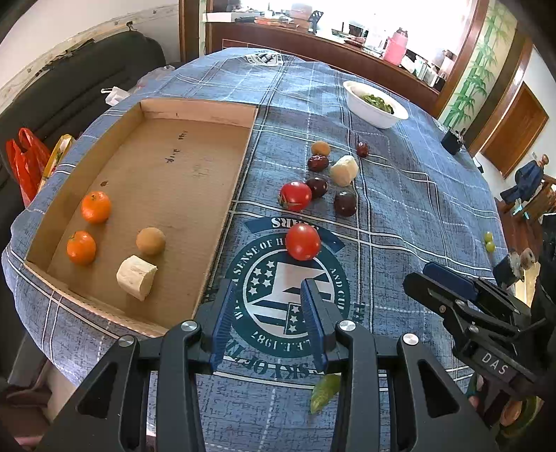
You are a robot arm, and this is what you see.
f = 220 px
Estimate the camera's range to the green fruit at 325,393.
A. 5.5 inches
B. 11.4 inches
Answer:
A.
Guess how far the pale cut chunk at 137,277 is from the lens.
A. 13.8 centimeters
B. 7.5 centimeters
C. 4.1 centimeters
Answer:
A.
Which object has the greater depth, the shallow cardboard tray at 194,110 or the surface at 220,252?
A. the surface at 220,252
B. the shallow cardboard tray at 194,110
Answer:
B.
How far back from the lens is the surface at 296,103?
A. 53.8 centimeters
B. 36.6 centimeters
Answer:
B.
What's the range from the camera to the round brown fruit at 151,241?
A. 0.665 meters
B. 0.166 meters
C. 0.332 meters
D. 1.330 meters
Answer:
B.
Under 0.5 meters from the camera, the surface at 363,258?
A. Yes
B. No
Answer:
A.
